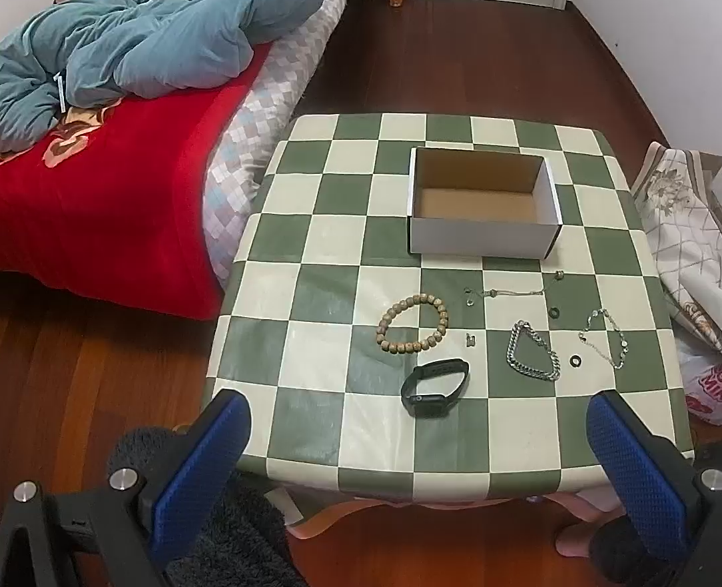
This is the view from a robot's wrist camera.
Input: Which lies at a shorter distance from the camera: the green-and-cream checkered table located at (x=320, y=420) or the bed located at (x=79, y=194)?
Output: The green-and-cream checkered table.
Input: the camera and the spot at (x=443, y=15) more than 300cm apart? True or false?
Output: False.
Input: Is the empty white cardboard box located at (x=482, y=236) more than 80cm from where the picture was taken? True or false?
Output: False.
